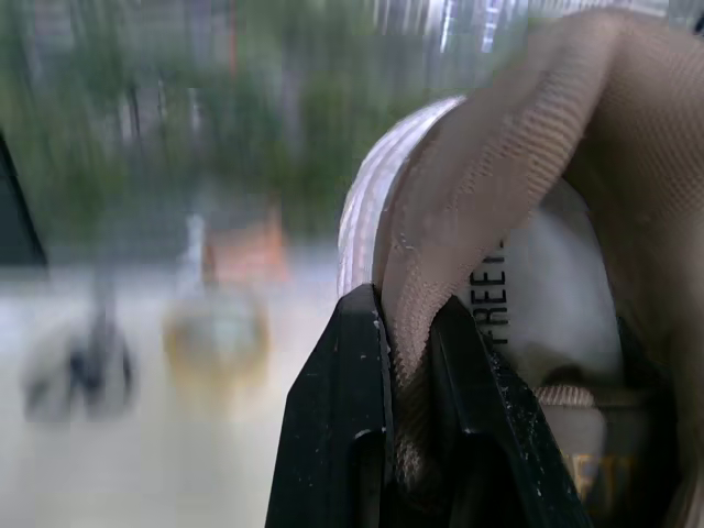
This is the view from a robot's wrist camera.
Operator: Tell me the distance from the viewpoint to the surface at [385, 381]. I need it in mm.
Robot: 64
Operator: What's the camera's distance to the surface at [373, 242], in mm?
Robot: 97
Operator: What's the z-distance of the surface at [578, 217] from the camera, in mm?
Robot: 116
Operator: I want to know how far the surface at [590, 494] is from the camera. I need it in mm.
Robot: 85
